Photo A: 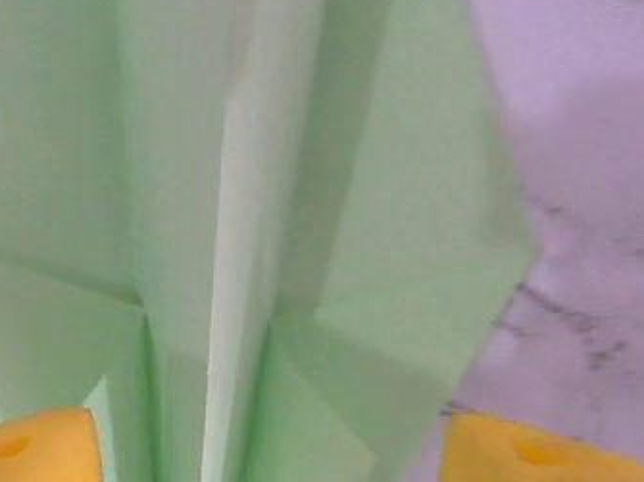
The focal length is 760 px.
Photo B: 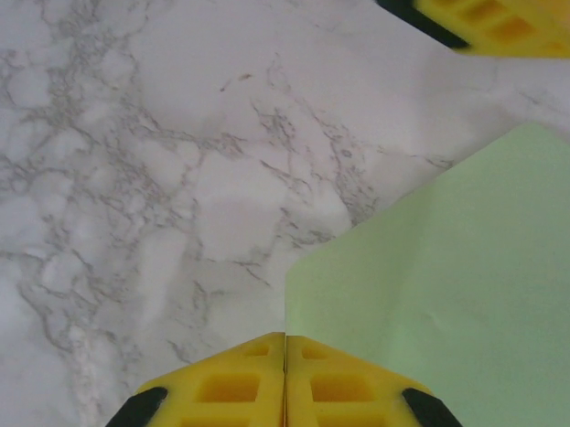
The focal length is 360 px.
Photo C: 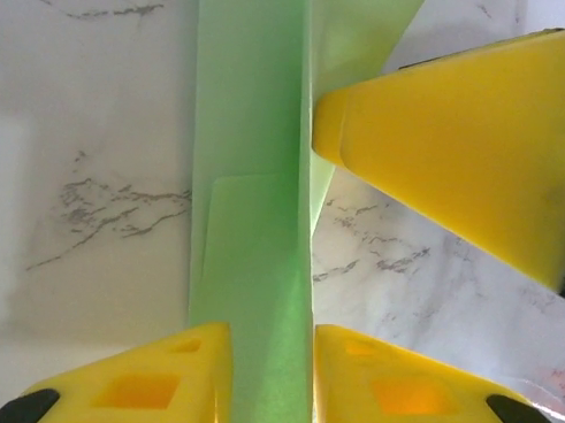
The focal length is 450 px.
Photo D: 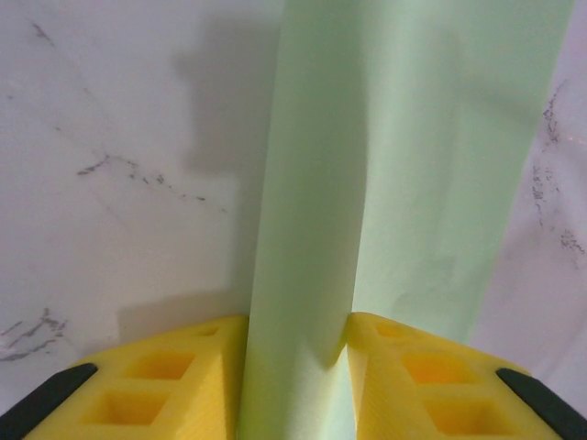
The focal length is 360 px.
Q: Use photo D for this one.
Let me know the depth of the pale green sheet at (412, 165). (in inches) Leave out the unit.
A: 4
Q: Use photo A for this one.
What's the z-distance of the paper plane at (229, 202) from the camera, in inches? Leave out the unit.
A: 5
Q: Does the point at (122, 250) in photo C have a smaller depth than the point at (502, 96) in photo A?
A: Yes
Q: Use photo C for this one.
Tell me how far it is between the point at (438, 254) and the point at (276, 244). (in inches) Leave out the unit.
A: 3
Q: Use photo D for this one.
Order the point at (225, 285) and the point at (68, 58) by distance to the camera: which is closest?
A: point at (68, 58)
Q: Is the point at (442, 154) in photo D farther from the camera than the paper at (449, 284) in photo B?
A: No
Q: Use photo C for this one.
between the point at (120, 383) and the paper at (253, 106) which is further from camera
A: paper at (253, 106)
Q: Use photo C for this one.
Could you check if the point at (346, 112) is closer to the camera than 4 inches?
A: Yes
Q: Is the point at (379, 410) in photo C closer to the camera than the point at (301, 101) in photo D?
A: Yes
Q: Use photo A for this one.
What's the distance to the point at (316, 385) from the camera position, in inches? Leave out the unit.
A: 5
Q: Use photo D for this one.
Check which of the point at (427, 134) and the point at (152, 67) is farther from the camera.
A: point at (427, 134)
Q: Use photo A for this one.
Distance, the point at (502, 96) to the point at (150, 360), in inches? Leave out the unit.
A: 4
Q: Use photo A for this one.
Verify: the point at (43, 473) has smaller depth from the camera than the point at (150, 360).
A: Yes
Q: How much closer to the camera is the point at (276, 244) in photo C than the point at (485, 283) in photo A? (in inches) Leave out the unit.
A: 2
